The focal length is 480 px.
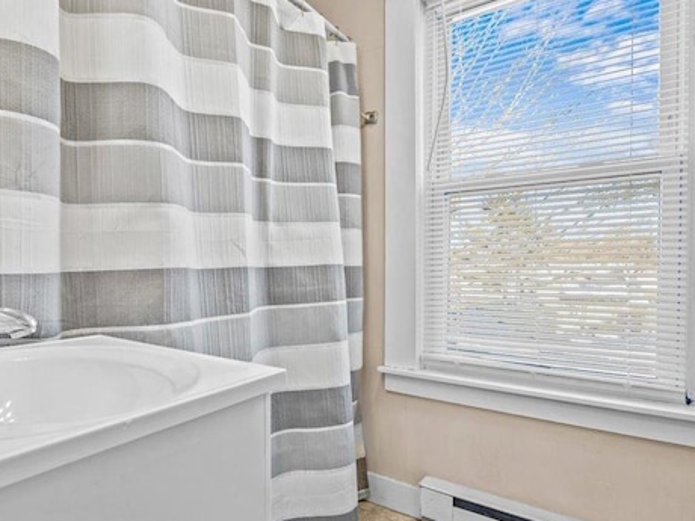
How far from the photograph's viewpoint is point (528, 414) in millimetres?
1531

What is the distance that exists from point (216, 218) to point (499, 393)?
1.04 meters

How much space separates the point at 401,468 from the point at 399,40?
1554 millimetres

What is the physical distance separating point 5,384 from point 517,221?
144cm

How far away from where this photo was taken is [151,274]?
3.32ft

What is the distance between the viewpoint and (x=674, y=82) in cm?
140

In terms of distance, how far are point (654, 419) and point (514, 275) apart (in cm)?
52

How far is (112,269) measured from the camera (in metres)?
0.98

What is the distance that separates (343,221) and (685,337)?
3.41 feet

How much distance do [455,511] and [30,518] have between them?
1478mm

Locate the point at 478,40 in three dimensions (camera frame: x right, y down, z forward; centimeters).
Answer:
(43, -75, 168)

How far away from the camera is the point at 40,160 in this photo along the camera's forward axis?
84cm

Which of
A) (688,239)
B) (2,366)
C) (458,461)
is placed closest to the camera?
(2,366)

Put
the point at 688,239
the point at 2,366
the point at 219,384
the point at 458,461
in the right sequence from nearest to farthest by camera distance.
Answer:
the point at 219,384 → the point at 2,366 → the point at 688,239 → the point at 458,461

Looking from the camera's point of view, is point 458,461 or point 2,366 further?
point 458,461

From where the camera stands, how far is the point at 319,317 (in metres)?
1.52

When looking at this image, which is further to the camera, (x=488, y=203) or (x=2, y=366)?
(x=488, y=203)

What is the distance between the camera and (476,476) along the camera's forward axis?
161 centimetres

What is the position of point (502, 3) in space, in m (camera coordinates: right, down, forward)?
(0.50, -0.84, 1.64)

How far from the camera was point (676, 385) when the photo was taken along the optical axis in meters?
1.38

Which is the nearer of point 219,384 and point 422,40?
point 219,384

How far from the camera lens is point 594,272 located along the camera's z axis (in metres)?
1.47

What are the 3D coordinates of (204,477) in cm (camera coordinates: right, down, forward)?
(-16, 25, 52)
